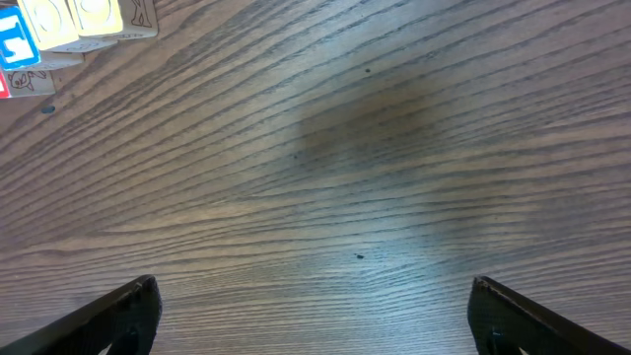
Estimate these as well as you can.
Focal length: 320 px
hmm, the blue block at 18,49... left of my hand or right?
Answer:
For the blue block at 18,49, it's left.
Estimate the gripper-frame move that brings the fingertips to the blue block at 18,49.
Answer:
You'd move 17.2 centimeters left, 6.1 centimeters up and 12.6 centimeters forward.
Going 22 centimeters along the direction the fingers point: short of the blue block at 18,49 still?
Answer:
Nope.
